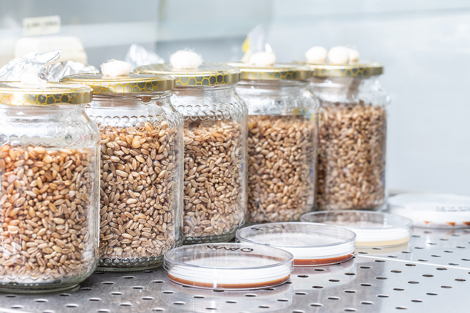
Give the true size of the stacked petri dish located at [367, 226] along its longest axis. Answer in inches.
3.7 in
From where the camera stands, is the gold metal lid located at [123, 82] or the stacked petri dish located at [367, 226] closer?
the gold metal lid
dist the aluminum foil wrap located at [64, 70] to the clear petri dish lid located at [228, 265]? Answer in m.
0.239 m
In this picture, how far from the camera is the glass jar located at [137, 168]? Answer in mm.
658 mm
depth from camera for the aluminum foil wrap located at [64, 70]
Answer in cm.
77.9 cm
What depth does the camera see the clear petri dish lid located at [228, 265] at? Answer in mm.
661 mm
